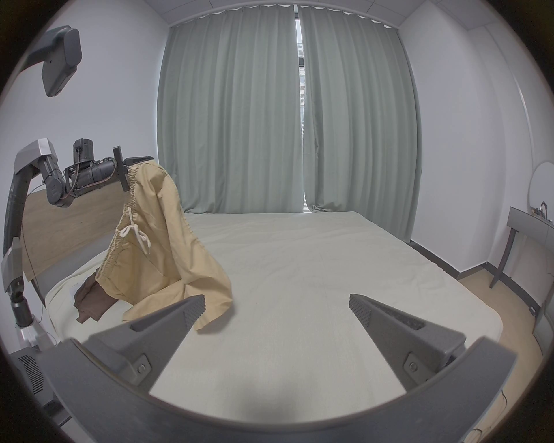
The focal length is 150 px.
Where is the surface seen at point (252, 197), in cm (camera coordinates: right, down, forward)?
(-23.4, -24.0, 146.3)

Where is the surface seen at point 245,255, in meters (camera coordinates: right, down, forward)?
(-0.149, 0.161, 0.704)

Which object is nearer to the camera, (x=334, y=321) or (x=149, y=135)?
(x=334, y=321)

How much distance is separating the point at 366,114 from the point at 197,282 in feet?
5.868

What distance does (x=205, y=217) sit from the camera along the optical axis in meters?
1.339

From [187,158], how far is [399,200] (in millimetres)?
2300

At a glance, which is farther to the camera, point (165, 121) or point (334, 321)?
point (165, 121)

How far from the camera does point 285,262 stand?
2.094 feet

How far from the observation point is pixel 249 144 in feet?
4.195

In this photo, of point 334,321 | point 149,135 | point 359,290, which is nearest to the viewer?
point 334,321

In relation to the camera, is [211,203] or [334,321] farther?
[211,203]

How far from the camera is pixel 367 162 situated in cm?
129.8

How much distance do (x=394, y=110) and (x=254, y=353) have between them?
207.6 cm

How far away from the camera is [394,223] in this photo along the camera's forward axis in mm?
1428

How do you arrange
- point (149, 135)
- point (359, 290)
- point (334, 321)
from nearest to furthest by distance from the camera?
point (334, 321) < point (359, 290) < point (149, 135)

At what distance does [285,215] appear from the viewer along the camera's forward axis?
138.5cm

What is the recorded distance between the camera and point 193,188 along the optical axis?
1.423 meters

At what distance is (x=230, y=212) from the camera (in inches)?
59.50

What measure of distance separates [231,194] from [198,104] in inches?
39.29

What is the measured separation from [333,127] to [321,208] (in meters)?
0.783

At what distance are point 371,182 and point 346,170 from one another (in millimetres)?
321

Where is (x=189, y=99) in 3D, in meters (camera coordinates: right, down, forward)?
(-0.889, -1.240, 1.117)

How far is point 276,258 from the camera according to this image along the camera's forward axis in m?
0.668
